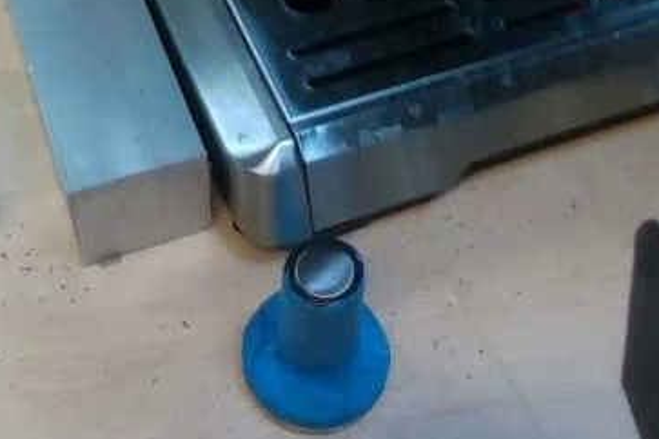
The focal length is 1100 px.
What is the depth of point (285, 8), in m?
0.409
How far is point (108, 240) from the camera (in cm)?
39.7
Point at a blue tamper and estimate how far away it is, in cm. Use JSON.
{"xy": [314, 351], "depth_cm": 34.4}
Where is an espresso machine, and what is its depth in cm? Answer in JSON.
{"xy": [489, 19], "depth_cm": 40.4}
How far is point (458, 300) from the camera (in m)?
0.395
